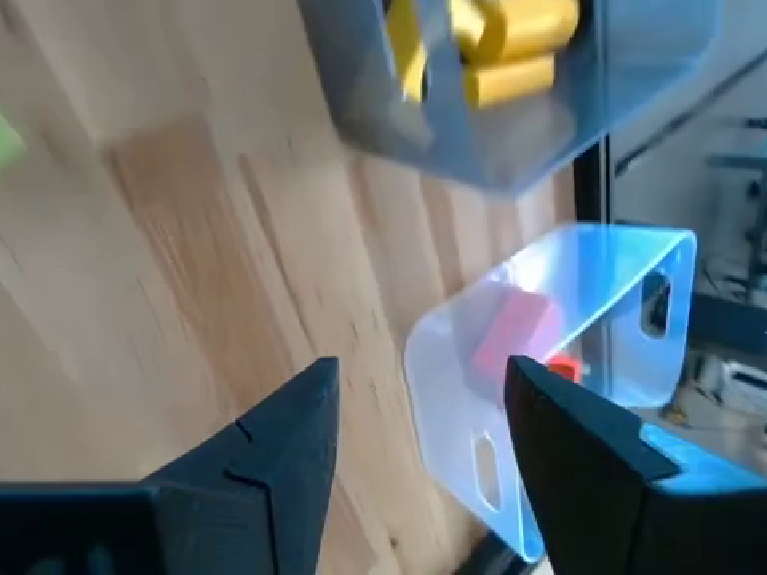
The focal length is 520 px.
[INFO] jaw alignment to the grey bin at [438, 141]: Right by 1.0 cm, up by 4.1 cm
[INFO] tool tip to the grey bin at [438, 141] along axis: 8.8 cm
